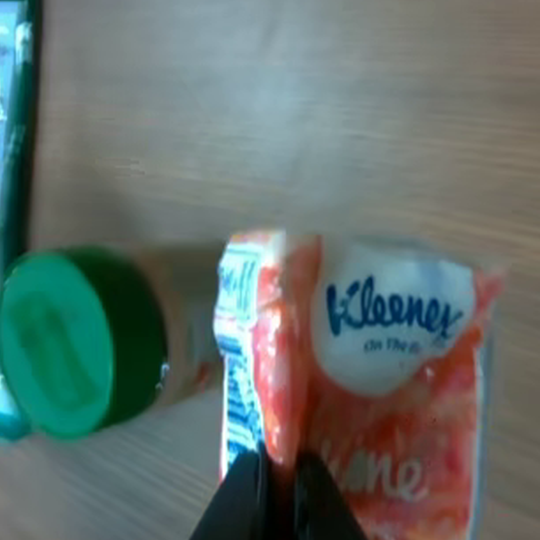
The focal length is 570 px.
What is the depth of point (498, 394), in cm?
19.7
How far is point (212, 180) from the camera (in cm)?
25.5
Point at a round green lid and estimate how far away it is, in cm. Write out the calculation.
Pixel: (80, 322)
Edges: (71, 251), (89, 430)
Size in the image = √((89 − 71)² + (430 − 251)²) = 180 px
True size ≈ 5.8 cm
Depth = focal length × true size / size in the image = 570 × 5.8 / 180 = 18.4 cm
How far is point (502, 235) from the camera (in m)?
0.192
